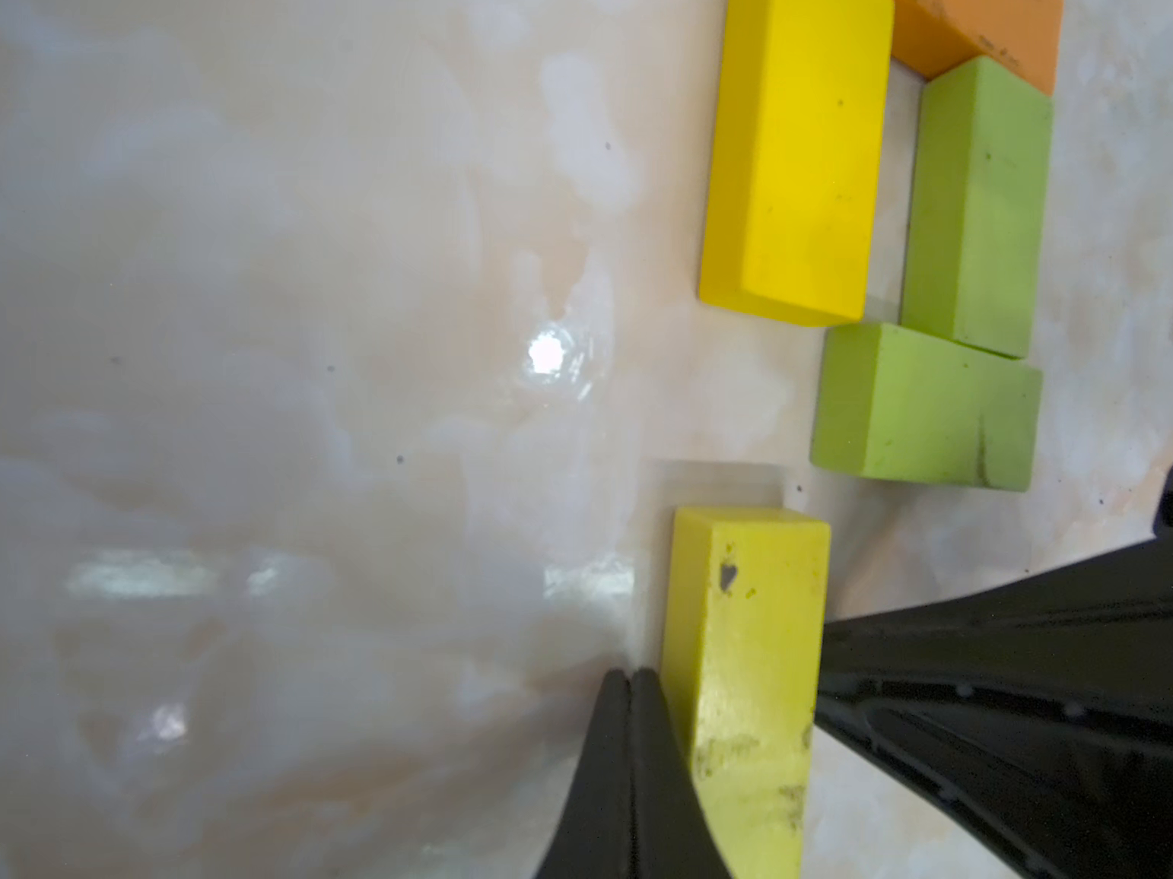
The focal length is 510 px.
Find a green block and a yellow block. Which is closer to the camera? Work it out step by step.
Green block: at (982, 164), depth ~ 11.5 cm
Yellow block: at (809, 18), depth ~ 9.1 cm
Comparison: 9.1 < 11.5
Closer to the camera: yellow block
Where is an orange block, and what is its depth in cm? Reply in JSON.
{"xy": [967, 12], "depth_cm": 11.1}
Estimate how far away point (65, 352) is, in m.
0.063
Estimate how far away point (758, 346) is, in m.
0.109
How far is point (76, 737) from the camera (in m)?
0.066
